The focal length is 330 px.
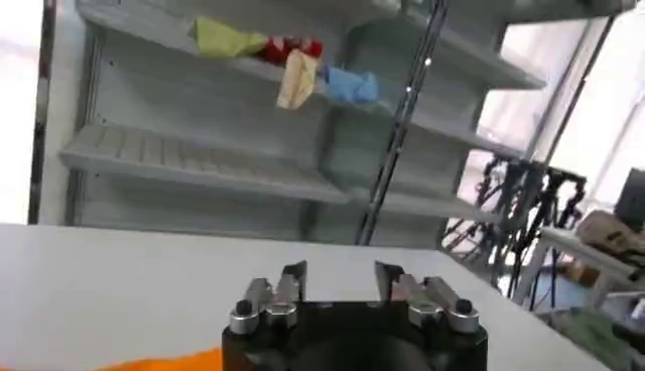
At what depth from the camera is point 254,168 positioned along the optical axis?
1.214 metres

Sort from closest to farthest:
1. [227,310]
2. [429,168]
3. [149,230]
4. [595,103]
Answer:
[227,310] < [149,230] < [429,168] < [595,103]

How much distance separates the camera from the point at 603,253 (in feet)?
4.295

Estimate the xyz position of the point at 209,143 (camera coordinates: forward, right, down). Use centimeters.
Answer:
(133.4, -46.0, -18.5)

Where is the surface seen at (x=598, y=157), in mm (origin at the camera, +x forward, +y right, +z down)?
(3066, 2554, -297)

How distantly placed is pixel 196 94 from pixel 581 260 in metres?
1.636

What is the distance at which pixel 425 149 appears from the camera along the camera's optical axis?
5.786 feet

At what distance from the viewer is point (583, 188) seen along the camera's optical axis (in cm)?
222.5

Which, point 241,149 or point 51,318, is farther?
point 241,149

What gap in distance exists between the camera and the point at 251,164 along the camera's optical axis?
1.259 meters

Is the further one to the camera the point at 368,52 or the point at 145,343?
the point at 368,52

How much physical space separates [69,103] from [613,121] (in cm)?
396.4

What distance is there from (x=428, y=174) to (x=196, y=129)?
47.59 inches

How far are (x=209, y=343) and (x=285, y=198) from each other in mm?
1220

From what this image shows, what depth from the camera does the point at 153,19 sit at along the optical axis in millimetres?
1128

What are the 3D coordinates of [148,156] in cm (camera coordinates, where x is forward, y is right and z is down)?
(99.4, -52.5, -9.9)

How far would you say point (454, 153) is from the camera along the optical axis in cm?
185.4

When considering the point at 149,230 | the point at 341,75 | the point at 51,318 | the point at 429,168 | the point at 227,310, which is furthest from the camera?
the point at 429,168

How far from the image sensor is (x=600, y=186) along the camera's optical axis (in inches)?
126.78

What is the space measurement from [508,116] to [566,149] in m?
1.530

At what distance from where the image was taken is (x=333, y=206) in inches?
55.59

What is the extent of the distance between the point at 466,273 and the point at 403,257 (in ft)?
0.460

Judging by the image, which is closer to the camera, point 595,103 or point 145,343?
point 145,343
